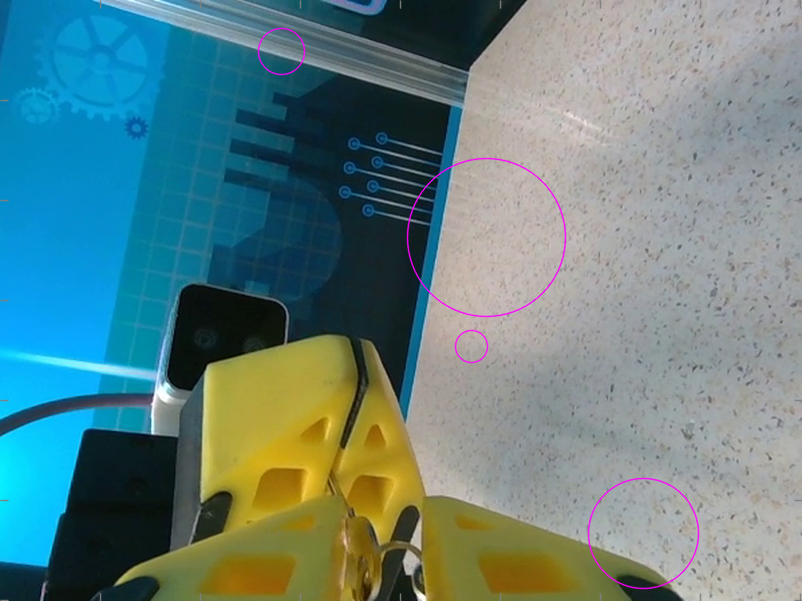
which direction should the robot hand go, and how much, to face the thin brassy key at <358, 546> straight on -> 0.5 centimetres left / 2.1 centimetres down
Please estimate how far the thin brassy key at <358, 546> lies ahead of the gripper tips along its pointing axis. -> 1.3 centimetres
